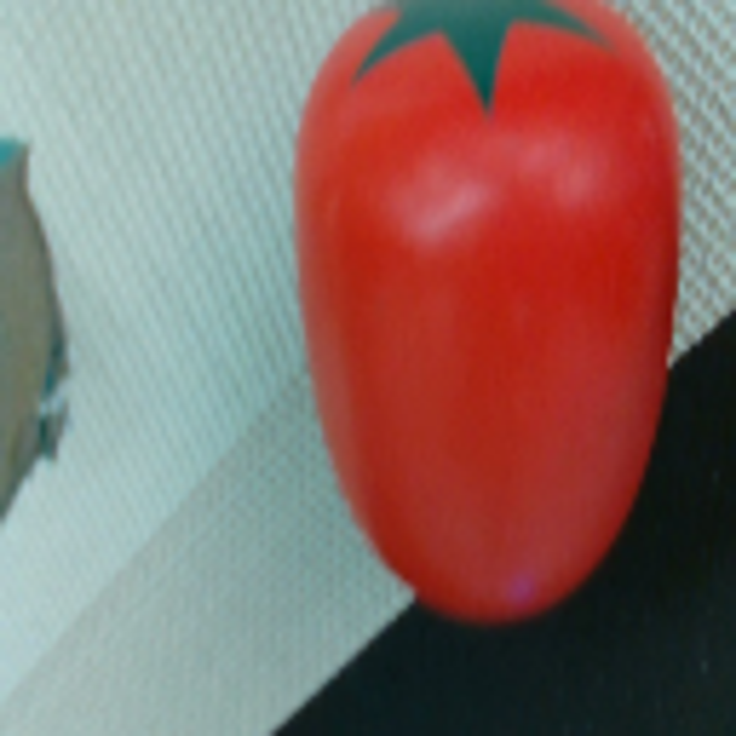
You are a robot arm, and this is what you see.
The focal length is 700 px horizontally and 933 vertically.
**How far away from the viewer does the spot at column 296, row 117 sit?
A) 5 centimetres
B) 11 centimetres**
B

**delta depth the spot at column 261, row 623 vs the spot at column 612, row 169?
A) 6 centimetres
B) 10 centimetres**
A

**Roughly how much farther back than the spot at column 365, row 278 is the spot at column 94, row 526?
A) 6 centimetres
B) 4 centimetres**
A

